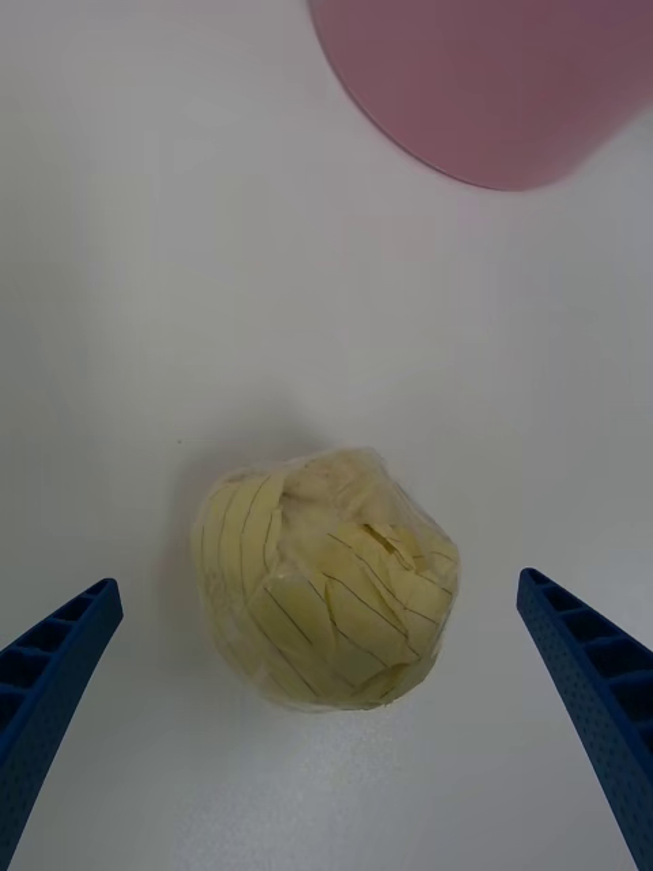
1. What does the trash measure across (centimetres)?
Looks like 6.1 centimetres.
